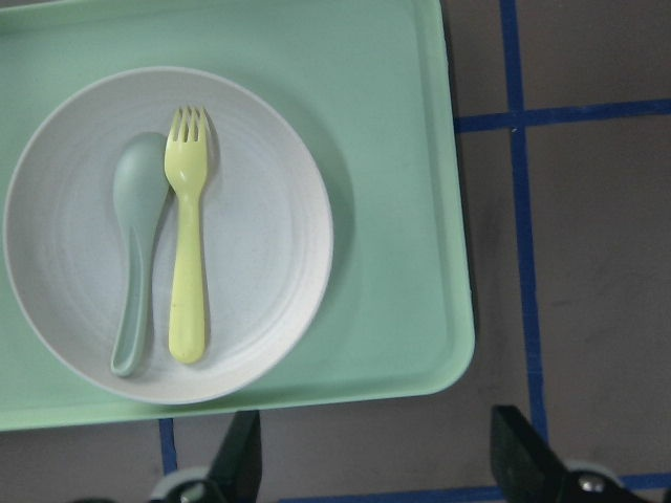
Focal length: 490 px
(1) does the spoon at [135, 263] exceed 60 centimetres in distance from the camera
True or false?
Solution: False.
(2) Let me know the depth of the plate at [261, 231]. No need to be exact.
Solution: 31 centimetres.
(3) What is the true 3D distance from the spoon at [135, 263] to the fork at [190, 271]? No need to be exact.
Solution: 3 centimetres.
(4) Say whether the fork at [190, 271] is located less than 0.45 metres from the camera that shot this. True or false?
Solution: True.
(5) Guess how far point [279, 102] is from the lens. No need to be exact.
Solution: 31 centimetres.
